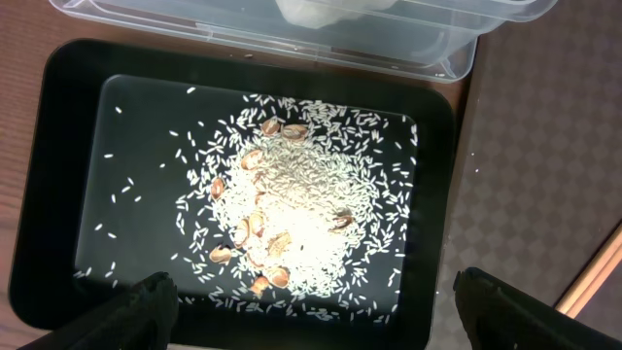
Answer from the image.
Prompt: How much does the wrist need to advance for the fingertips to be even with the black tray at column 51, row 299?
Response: 0.084 metres.

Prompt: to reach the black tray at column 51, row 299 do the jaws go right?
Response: No.

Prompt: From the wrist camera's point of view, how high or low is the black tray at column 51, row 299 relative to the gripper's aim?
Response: 0.099 metres down.

